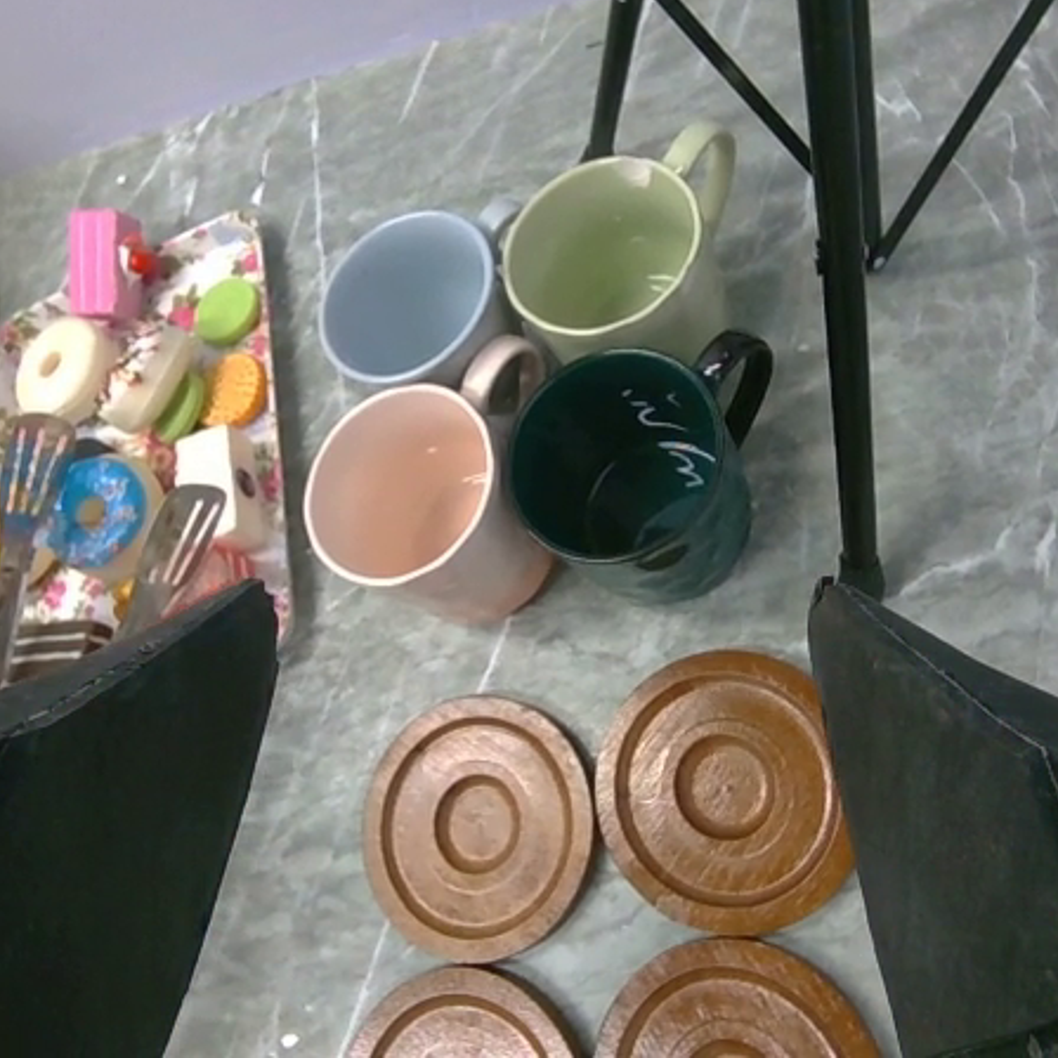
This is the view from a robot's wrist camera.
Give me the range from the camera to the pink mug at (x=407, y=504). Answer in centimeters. Close to 43.4 centimeters.
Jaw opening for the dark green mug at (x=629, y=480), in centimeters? Around 9.2 centimeters across.
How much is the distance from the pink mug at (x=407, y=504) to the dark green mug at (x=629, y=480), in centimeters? Just about 10.4 centimeters.
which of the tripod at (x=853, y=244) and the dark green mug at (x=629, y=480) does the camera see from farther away That's the dark green mug.
